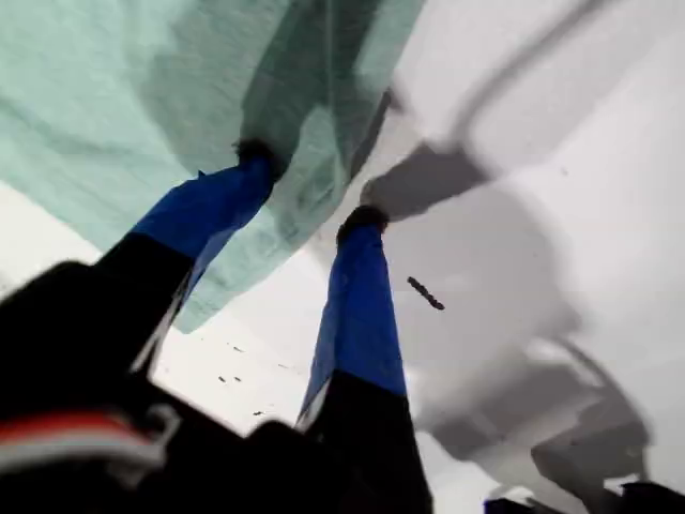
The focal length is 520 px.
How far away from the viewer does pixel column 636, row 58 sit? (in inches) The camera is 4.0 inches from pixel column 636, row 58.
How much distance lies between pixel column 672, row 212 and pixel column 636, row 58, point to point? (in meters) Roughly 0.038 meters in a straight line.
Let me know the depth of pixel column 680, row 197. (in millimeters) 117 millimeters, roughly.
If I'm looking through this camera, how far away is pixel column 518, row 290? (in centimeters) 14.8 centimeters from the camera.
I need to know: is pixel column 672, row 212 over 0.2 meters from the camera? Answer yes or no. no
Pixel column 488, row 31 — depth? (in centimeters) Roughly 10.5 centimeters from the viewpoint.
